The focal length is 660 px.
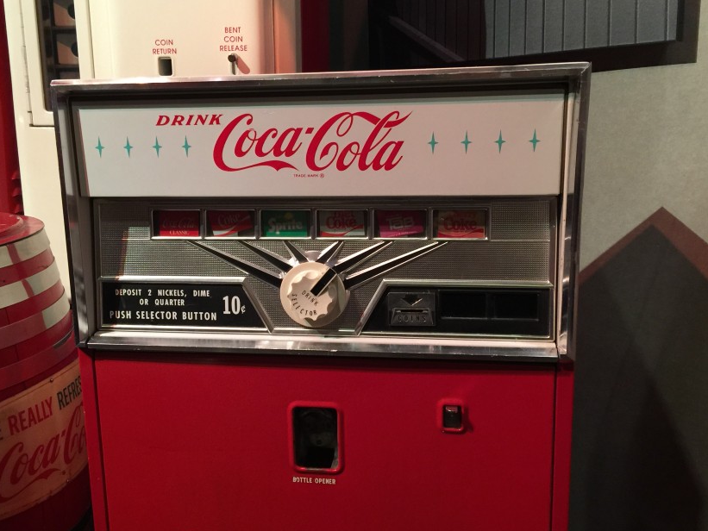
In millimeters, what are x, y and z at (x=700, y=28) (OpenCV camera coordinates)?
(577, -395, 1132)

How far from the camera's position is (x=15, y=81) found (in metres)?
1.18

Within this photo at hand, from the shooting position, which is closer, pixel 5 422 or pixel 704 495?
pixel 5 422

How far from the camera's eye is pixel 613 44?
3.90 feet

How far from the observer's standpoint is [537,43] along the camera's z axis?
1.26m

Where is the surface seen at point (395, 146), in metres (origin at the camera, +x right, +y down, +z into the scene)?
(0.05, -0.14, 0.79)

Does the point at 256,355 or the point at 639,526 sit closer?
the point at 256,355

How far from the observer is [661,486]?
1.28 metres

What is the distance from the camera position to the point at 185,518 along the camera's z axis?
0.89m

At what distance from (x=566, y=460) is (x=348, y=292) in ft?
1.11

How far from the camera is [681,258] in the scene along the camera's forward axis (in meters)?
1.21

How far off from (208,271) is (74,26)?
2.03ft

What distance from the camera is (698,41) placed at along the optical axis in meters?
1.14

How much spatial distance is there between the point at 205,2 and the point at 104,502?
2.33ft

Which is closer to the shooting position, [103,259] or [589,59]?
[103,259]

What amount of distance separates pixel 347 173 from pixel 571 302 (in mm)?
307

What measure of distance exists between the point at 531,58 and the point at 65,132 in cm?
90

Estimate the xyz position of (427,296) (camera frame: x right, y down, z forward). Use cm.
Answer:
(9, 4, 83)

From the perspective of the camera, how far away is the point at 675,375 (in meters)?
1.24

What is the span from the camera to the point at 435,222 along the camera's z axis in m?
0.82
